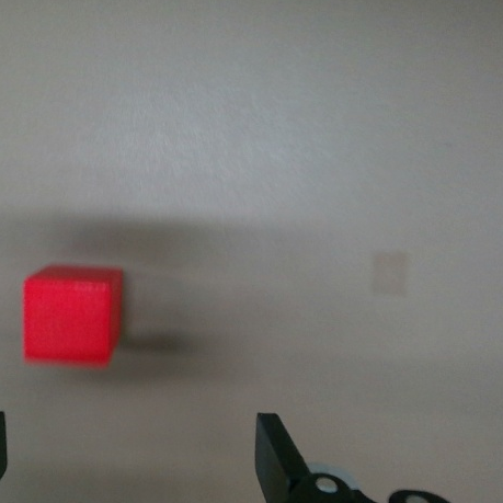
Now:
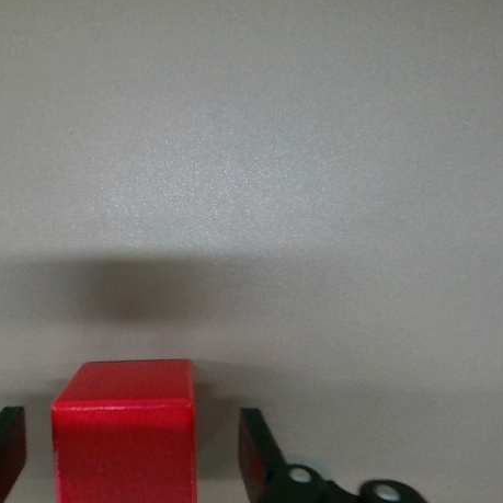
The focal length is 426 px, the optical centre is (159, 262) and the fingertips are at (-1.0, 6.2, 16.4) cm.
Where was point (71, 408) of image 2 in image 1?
[35, 283]
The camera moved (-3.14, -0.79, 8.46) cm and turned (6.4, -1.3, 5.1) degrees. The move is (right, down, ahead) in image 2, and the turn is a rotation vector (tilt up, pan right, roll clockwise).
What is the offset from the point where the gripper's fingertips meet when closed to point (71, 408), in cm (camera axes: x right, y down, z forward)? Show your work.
In image 1: (35, 283)
Lens distortion: small
Corrected for the turn = (35, 283) rotated by (-6.4, 1.3, -5.1) degrees = (48, 341)
Shift in y = 341 − 408 = -67 px
Pixels from centre = 341 − 262 = 79 px
Depth = (focal length × move down − pixels from centre × move ahead) ÷ shift = (426 × (-0.79) − 79 × 8.46) ÷ (-67) = (-336.54 − 668.34) ÷ (-67) = -1004.88 ÷ (-67) = 15.0 cm
Right of the camera = (x − centre x) × depth ÷ focal length = (71 − 159) × 15.0 ÷ 426 = -3.1 cm
Down from the camera = (y − centre y) × depth ÷ focal length = (408 − 262) × 15.0 ÷ 426 = 5.1 cm
Offset = (right, down, depth) − fingertips = (-3.1, 5.1, 15.0) − (-1.0, 6.2, 16.4) = (-2.1, -1.1, -1.4) cm
Between the fingers? maybe
